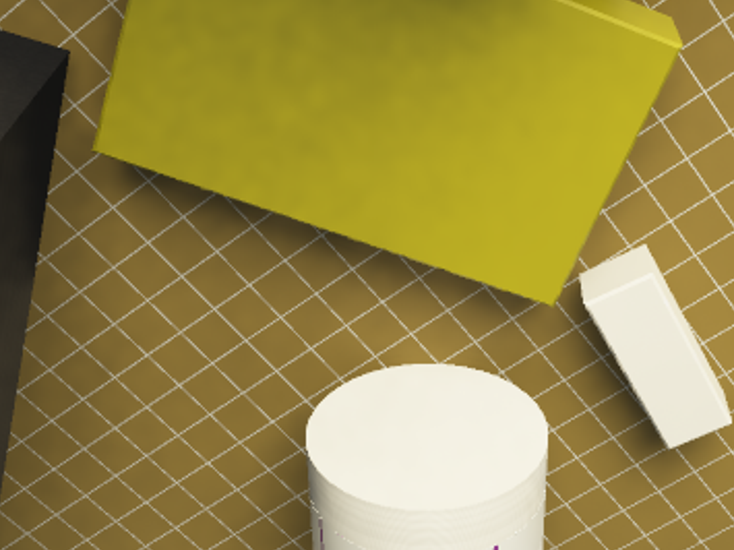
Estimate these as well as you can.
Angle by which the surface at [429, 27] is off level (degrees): 0 deg
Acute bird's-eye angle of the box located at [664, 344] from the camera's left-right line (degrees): 59 deg
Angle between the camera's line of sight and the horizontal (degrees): 60 deg
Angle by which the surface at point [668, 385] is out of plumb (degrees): 90 deg
